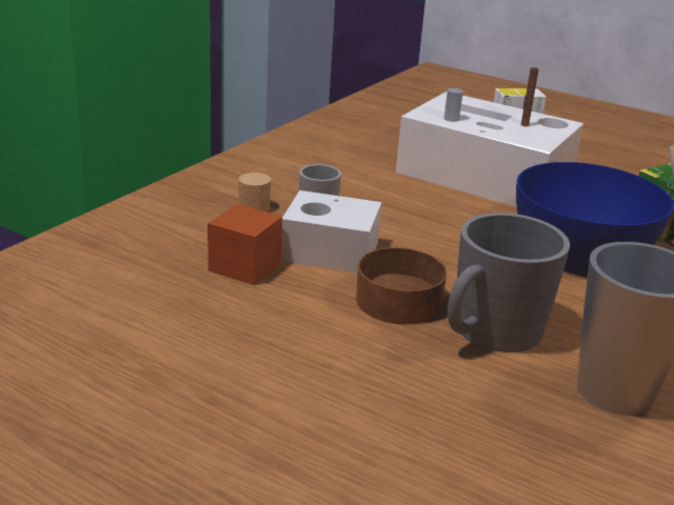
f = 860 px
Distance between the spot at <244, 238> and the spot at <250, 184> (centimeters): 13
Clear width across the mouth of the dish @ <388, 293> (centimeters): 7
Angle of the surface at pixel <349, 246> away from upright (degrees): 0
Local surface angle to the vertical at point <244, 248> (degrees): 0
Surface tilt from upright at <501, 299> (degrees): 4
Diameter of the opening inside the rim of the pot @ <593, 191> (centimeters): 14
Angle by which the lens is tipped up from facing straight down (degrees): 62
